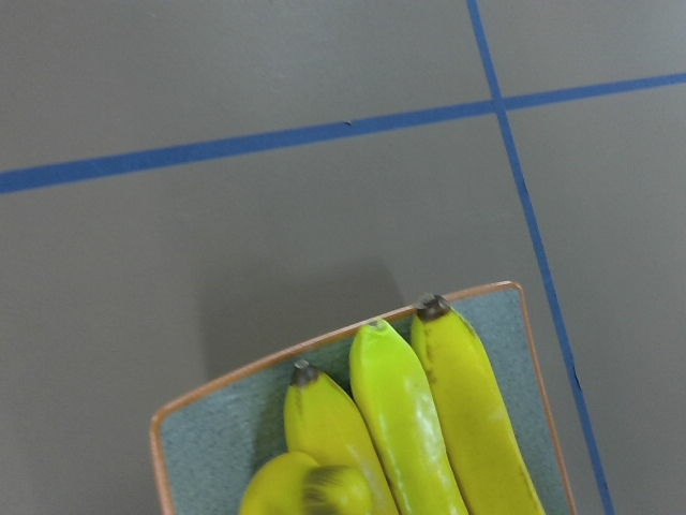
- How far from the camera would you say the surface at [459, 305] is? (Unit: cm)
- 27.1 cm
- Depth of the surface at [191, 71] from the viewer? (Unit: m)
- 0.276 m
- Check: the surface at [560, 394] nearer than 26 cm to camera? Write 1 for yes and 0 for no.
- 0
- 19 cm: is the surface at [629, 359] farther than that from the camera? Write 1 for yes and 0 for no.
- 1
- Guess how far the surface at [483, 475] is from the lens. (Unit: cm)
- 22.7 cm
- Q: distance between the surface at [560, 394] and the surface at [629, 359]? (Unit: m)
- 0.090 m
